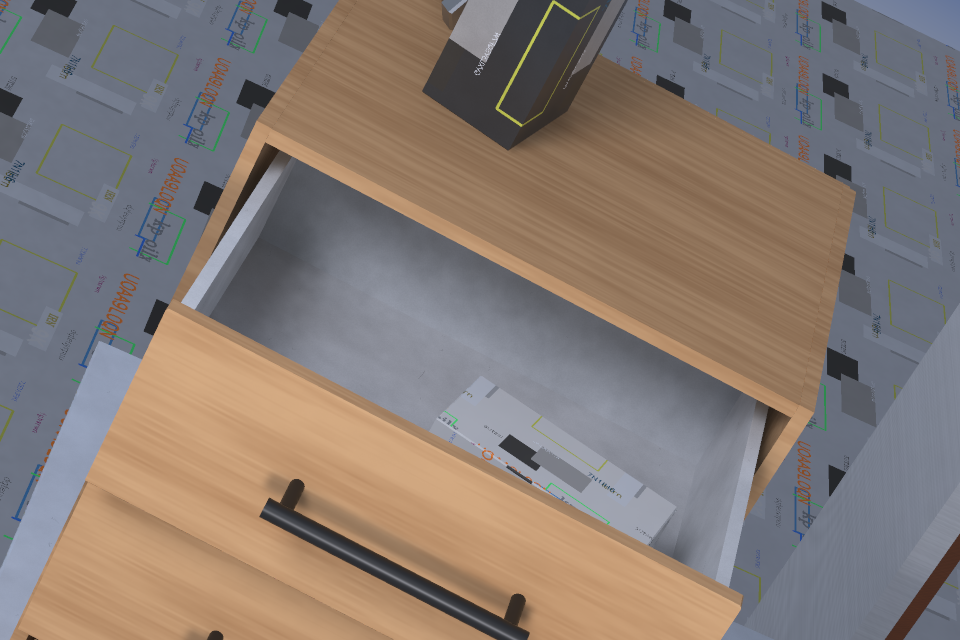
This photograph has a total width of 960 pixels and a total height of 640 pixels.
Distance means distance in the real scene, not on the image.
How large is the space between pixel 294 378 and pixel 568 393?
1.158ft

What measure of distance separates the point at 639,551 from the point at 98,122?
3133 millimetres

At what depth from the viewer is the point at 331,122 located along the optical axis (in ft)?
5.070

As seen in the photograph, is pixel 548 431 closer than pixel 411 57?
Yes

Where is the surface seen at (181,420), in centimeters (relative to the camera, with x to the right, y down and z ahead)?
(-15.2, 5.1, 137.6)

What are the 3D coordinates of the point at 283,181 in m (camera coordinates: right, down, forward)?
(-0.117, -0.083, 1.613)

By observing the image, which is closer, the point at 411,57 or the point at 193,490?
the point at 193,490

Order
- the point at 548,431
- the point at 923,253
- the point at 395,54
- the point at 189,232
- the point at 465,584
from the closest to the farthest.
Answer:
the point at 465,584, the point at 548,431, the point at 395,54, the point at 189,232, the point at 923,253

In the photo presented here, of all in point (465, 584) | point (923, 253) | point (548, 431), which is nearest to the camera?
point (465, 584)

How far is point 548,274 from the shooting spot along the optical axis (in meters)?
1.517

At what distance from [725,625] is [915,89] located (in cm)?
475.1

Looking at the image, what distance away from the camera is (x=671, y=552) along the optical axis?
5.211ft

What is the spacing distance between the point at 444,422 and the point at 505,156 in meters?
0.212

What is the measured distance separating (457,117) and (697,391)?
0.223 meters

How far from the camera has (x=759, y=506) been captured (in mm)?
4339

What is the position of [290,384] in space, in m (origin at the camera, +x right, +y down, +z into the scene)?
(-0.095, 0.032, 1.353)

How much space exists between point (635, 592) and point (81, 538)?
1.004 ft

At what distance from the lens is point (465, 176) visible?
61.58 inches

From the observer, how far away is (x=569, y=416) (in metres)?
1.657

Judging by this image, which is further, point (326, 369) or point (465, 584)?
point (326, 369)

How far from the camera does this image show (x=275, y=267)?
5.396 feet

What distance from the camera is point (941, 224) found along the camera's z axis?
5.493m

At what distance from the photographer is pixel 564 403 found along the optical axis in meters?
1.666
